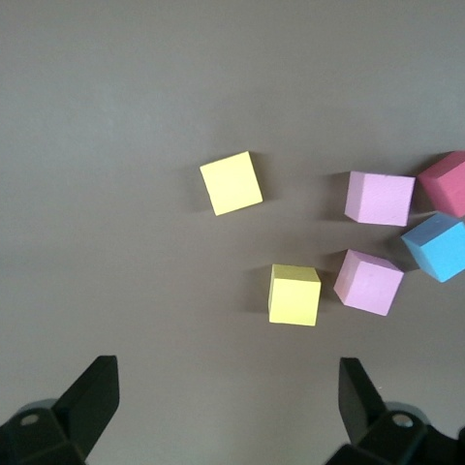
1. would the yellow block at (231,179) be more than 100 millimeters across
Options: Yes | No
No
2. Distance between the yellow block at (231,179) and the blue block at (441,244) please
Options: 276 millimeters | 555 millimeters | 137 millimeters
276 millimeters
